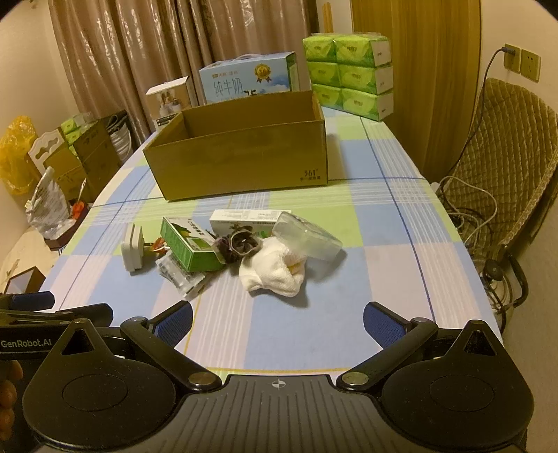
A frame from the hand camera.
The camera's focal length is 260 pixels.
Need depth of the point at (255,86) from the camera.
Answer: 645 mm
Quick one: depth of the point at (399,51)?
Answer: 604 mm
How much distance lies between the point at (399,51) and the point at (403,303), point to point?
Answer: 790 mm
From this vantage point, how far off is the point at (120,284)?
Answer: 366 mm
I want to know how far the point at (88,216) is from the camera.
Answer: 536 mm
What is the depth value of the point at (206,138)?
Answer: 402 mm
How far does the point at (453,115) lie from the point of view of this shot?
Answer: 744 mm
